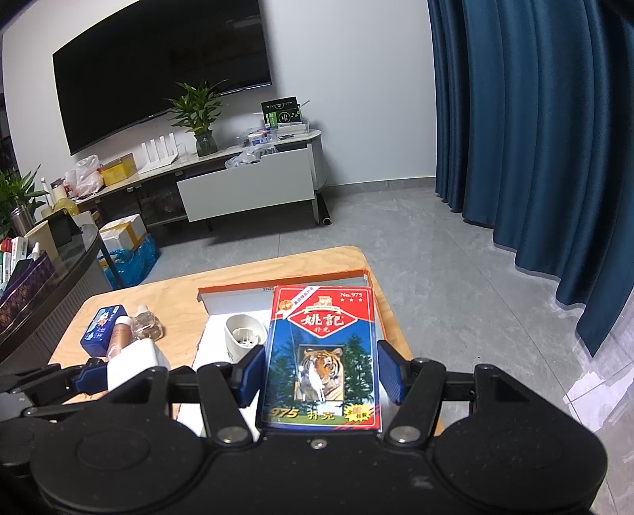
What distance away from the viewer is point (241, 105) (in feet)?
4.403

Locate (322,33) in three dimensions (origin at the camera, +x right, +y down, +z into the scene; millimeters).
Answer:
(14, -1253, 1120)

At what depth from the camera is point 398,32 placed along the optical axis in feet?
3.601

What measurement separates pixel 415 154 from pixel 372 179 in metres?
0.303

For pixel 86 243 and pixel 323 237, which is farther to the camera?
pixel 323 237

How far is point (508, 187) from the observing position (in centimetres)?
93.8

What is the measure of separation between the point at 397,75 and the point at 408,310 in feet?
4.099

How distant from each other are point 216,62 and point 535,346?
5.863ft

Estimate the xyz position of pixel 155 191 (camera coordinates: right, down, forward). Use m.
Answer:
(-0.837, -0.442, 1.283)

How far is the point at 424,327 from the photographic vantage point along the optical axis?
81.0cm

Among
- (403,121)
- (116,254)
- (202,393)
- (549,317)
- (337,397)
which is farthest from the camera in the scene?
(403,121)

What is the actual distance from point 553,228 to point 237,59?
1.579 metres

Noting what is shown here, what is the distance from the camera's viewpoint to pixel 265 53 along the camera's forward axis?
1.138 meters

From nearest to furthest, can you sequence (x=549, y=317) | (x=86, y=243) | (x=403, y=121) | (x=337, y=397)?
(x=337, y=397)
(x=86, y=243)
(x=549, y=317)
(x=403, y=121)

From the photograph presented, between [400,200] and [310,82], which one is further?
[400,200]

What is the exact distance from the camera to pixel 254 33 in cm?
106.2

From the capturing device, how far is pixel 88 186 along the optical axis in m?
1.177

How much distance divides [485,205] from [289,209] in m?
1.038

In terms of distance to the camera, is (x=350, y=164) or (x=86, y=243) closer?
(x=86, y=243)

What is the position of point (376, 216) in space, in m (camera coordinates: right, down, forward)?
(0.284, -0.313, 1.438)

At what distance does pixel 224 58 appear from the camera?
1121mm

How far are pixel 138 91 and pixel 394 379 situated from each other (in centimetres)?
180.7

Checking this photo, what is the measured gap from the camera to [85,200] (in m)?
1.163
